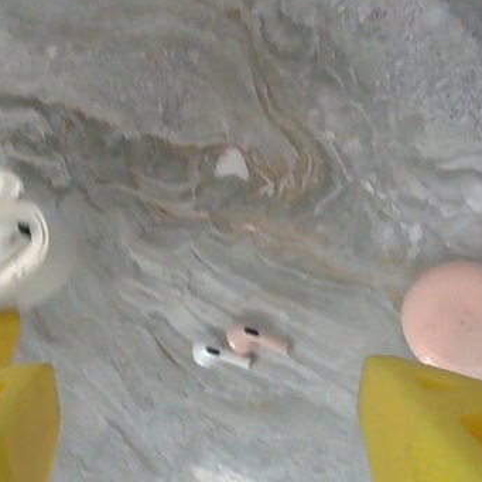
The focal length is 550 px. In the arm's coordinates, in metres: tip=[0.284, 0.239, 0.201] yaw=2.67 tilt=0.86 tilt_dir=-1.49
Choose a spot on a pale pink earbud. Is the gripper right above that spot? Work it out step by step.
Pale pink earbud: pixel (255, 338)
Where the gripper would land: (416, 343)
Offset right in the picture ~ -0.077 m
Offset up in the picture ~ 0.002 m
Picture right, in the arm's axes = (cos(yaw), sin(yaw)) = (cos(2.67), sin(2.67)) = (-0.891, 0.454)
Picture up, in the arm's axes = (-sin(yaw), cos(yaw)) = (-0.454, -0.891)
Move = offset right * picture right + offset up * picture up = -0.077 * (-0.891, 0.454) + 0.002 * (-0.454, -0.891) = (0.068, -0.037) m
Goal = tip + move = (0.284, 0.239) + (0.068, -0.037) = (0.352, 0.202) m
Length of the move = sqrt(0.068**2 + (-0.037)**2) = 0.077 m
Lined up (within 0.02 m)? 0.077 >= 0.02, so no
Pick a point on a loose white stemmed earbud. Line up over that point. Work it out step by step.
Loose white stemmed earbud: pixel (212, 356)
Where the gripper would land: (416, 343)
Offset right in the picture ~ -0.103 m
Offset up in the picture ~ -0.007 m
Picture right, in the arm's axes = (cos(yaw), sin(yaw)) = (cos(2.67), sin(2.67)) = (-0.891, 0.454)
Picture up, in the arm's axes = (-sin(yaw), cos(yaw)) = (-0.454, -0.891)
Move = offset right * picture right + offset up * picture up = -0.103 * (-0.891, 0.454) + (-0.007) * (-0.454, -0.891) = (0.095, -0.041) m
Goal = tip + move = (0.284, 0.239) + (0.095, -0.041) = (0.379, 0.198) m
Length of the move = sqrt(0.095**2 + (-0.041)**2) = 0.103 m
Lined up before the move (within 0.02 m)? 0.103 >= 0.02, so no
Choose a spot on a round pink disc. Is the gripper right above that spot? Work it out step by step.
Round pink disc: pixel (467, 318)
Where the gripper would land: (416, 343)
Offset right in the picture ~ 0.021 m
Offset up in the picture ~ 0.010 m
Picture right, in the arm's axes = (cos(yaw), sin(yaw)) = (cos(2.67), sin(2.67)) = (-0.891, 0.454)
Picture up, in the arm's axes = (-sin(yaw), cos(yaw)) = (-0.454, -0.891)
Move = offset right * picture right + offset up * picture up = 0.021 * (-0.891, 0.454) + 0.010 * (-0.454, -0.891) = (-0.023, 0.001) m
Goal = tip + move = (0.284, 0.239) + (-0.023, 0.001) = (0.261, 0.240) m
Length of the move = sqrt((-0.023)**2 + 0.001**2) = 0.023 m
Lined up (within 0.02 m)? 0.023 >= 0.02, so no
